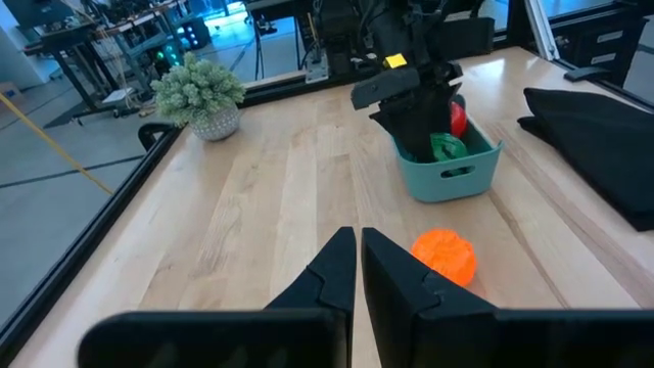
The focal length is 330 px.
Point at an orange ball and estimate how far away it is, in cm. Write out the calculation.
Position in the image: (441, 249)
Edges: (420, 236), (475, 269)
Size in the image = √((475 - 420)² + (269 - 236)²) = 64 px
Physical size ≈ 4.9 cm
Distance from the camera = focal length · physical size / size in the image = 330 · 4.9 / 64 = 25.3 cm
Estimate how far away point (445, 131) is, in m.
0.377
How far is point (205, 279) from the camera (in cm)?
34.5
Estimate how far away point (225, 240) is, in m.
0.388
